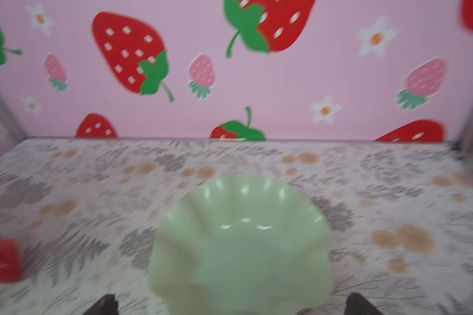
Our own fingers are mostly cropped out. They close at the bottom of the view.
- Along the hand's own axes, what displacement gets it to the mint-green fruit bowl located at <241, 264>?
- 0.017 m to the right, then 0.177 m down, then 0.187 m forward.
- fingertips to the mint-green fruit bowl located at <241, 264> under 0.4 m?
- Yes.
